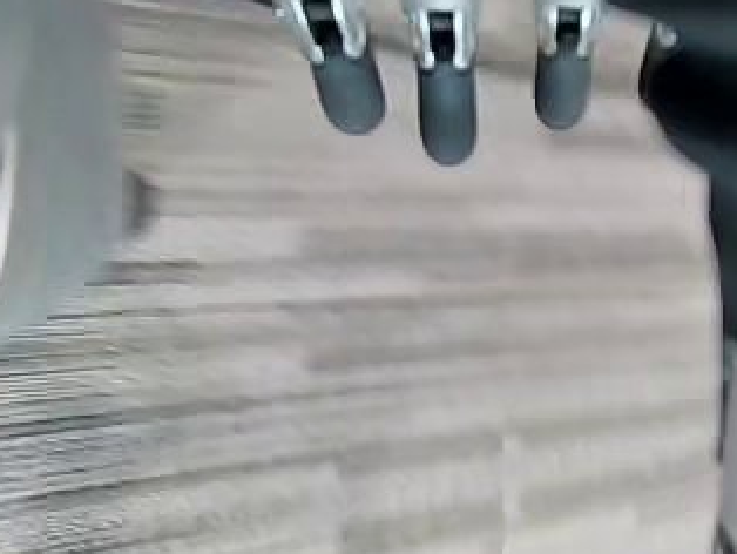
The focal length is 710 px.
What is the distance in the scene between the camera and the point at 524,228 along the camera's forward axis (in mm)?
692

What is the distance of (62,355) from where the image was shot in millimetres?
596

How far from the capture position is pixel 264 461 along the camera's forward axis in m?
0.634

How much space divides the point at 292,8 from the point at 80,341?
48.2 cm

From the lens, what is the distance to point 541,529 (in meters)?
0.702

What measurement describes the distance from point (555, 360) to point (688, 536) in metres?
0.270

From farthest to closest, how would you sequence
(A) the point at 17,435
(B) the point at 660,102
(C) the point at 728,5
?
1. (A) the point at 17,435
2. (B) the point at 660,102
3. (C) the point at 728,5

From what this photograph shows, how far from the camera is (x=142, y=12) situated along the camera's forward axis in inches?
23.75

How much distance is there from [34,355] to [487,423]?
37.5 cm

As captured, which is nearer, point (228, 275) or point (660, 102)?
point (660, 102)

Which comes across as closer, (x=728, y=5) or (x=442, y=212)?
(x=728, y=5)

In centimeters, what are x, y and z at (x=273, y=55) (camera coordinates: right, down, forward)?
(-7.5, -18.7, 62.9)

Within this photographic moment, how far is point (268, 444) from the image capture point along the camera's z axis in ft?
2.083

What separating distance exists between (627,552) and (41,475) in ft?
1.797

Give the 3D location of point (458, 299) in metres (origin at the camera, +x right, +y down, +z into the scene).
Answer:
(0.087, 0.021, 0.676)

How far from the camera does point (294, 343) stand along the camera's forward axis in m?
0.639

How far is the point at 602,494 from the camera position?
72.0cm

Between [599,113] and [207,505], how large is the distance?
51.8 cm

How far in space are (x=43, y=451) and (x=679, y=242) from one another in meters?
0.617

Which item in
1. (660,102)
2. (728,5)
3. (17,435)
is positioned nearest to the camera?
(728,5)

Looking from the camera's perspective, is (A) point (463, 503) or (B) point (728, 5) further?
(A) point (463, 503)

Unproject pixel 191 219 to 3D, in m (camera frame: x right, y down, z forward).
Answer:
(-0.136, -0.047, 0.616)

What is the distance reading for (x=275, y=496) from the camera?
63.6cm
